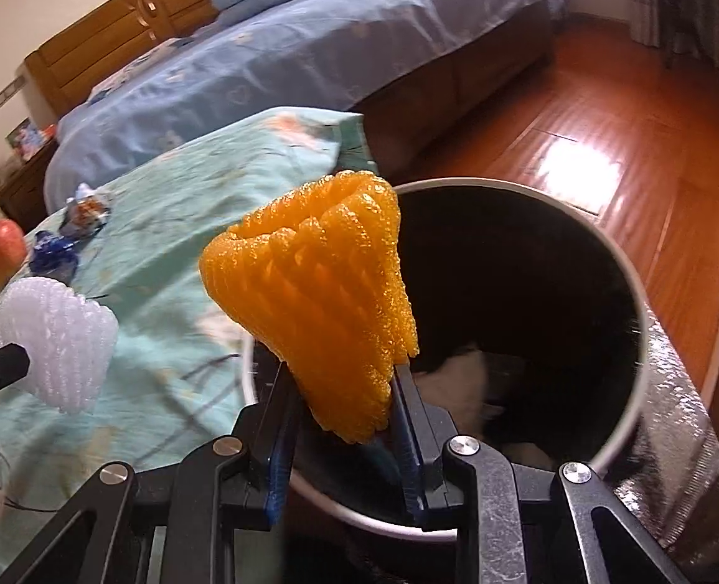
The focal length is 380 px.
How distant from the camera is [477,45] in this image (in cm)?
92.9

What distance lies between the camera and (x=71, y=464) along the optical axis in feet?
0.495

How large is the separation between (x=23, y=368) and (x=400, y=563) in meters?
0.198

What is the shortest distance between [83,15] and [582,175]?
9.276 ft

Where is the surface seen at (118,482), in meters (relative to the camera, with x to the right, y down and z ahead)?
(-0.049, 0.040, 0.060)

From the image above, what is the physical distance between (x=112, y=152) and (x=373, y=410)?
2.023ft

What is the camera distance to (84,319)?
0.504 feet

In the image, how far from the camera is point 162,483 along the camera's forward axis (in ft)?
0.225

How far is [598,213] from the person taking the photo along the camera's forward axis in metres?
0.755

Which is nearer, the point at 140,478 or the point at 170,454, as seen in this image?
the point at 140,478

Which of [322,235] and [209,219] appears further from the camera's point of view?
[209,219]

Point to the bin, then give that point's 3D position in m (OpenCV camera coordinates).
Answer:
(638, 346), at (0.122, 0.025, 0.134)

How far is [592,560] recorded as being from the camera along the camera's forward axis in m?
0.046

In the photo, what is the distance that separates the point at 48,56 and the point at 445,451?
276.0 cm

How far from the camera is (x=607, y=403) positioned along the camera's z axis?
149 millimetres

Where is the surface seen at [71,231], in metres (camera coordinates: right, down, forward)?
(-0.298, -0.060, 0.313)

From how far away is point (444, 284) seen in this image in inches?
10.53

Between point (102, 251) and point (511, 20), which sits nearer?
point (102, 251)
